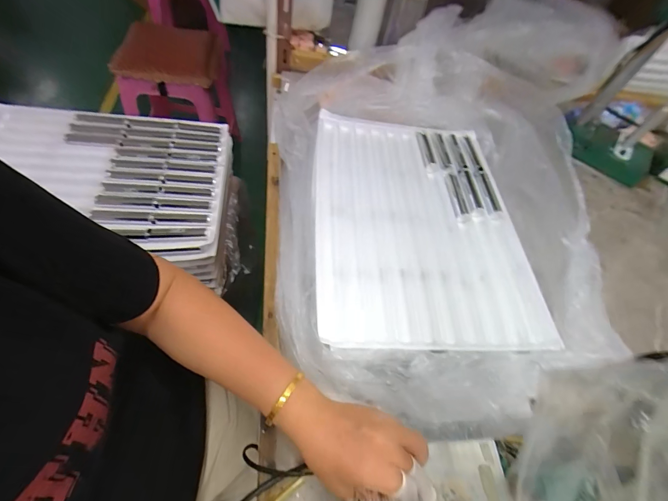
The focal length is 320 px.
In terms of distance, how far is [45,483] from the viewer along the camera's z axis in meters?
0.197

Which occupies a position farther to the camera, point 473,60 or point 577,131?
point 577,131

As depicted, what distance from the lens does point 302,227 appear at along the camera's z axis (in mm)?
479

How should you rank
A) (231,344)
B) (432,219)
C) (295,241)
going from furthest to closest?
1. (432,219)
2. (295,241)
3. (231,344)

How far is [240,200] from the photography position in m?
0.820

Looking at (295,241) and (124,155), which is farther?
(124,155)

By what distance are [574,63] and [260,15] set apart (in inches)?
27.53

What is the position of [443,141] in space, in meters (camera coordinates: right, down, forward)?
(0.203, -0.204, 0.603)

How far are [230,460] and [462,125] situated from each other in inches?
26.85

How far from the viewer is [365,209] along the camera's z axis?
495mm

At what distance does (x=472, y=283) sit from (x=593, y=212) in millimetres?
416

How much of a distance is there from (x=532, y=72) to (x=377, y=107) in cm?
45.0

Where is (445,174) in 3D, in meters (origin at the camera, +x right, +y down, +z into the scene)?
(0.193, -0.131, 0.559)

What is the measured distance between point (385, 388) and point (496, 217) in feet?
1.090

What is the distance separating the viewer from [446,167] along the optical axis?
1.842 feet

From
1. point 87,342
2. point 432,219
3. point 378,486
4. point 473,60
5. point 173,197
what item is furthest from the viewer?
point 473,60

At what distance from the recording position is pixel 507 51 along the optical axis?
2.335 feet

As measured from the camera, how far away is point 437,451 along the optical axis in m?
0.341

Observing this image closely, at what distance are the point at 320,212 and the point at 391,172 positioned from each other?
0.452 feet

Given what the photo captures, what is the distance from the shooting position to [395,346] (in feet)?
1.240

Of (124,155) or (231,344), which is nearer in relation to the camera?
(231,344)

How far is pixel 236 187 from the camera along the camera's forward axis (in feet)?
2.678

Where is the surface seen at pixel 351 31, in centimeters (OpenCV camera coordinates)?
(4.9, -59.7, 88.1)
